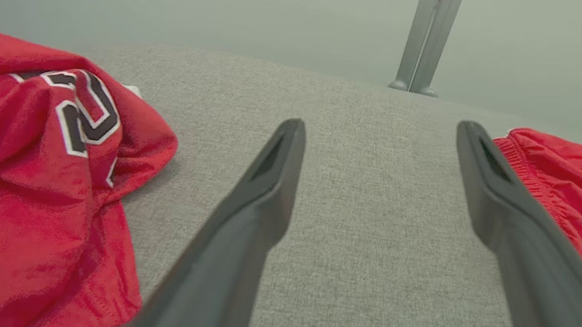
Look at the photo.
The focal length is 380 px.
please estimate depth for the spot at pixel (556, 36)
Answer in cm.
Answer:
Estimated at 61.0 centimeters.
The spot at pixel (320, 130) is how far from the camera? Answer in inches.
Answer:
That's 13.1 inches.
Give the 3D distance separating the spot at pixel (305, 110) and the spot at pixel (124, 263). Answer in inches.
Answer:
Around 7.5 inches, point to point.
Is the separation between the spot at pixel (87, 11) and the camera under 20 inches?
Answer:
no
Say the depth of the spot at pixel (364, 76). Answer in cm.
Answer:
That's 74.0 centimeters.
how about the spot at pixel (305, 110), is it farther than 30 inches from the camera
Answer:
no
